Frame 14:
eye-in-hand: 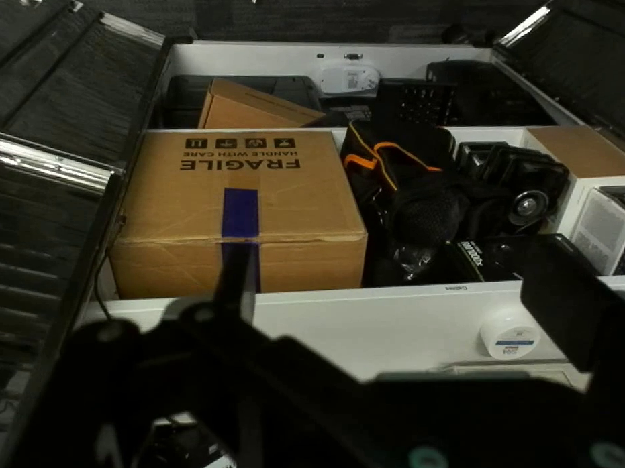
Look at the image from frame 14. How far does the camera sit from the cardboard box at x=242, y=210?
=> Approximately 64.0 cm
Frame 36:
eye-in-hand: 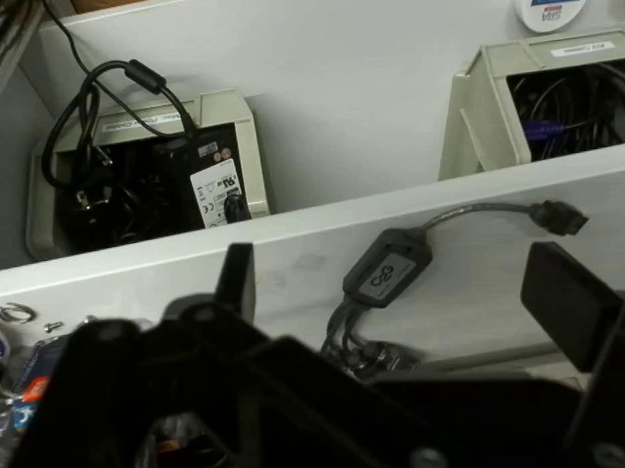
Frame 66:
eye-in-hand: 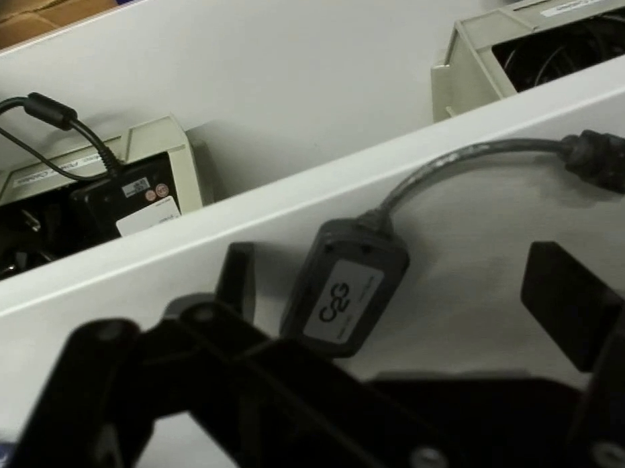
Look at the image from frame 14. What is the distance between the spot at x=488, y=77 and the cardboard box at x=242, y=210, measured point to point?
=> Approximately 79.1 cm
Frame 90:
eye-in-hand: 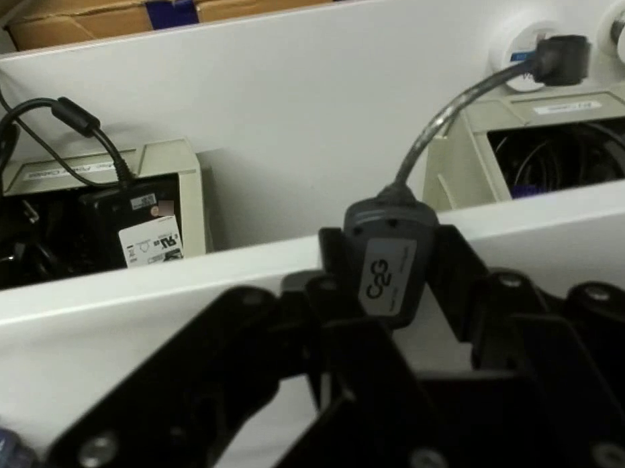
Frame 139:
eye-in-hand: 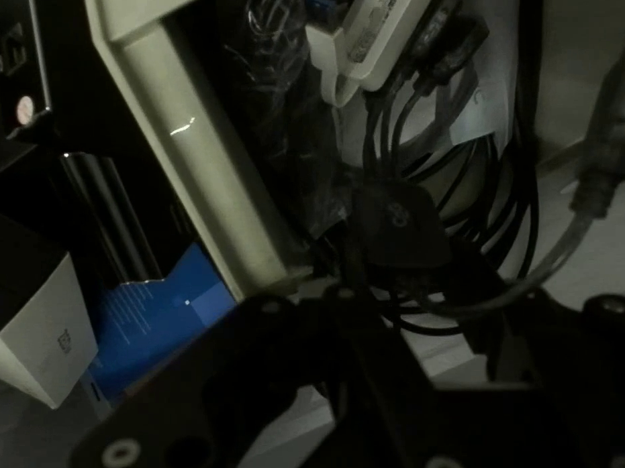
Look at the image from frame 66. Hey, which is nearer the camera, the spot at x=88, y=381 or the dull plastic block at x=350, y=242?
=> The spot at x=88, y=381
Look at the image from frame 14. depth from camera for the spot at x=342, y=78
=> Approximately 120.3 cm
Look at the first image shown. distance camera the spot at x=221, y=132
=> Approximately 81.0 cm
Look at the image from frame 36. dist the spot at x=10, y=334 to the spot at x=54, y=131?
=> Approximately 25.8 cm
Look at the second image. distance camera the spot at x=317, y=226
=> Approximately 27.5 cm
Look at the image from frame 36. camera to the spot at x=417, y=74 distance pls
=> Approximately 57.4 cm
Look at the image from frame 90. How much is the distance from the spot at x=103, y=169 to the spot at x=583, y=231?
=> Approximately 39.2 cm
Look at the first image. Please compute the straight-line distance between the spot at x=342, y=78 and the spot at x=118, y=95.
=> Approximately 58.8 cm
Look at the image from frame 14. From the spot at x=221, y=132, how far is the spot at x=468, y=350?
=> Approximately 50.5 cm
